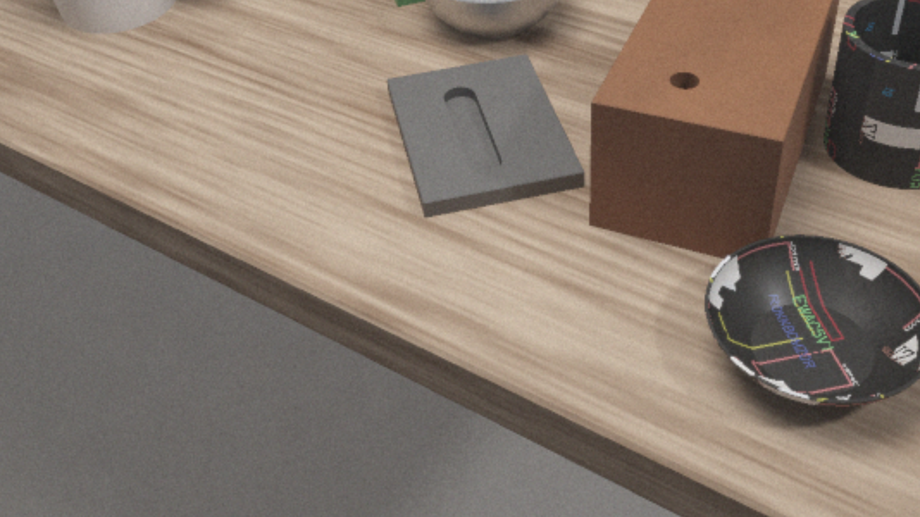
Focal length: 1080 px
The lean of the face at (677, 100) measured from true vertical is 90 deg.
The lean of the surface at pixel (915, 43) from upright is 0 deg.
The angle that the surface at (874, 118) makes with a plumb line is 0 deg.
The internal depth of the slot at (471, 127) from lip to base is 0.6cm.
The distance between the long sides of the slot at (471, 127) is 1.7cm.
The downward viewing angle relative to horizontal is 44 deg.
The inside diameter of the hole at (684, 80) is 1.3cm.
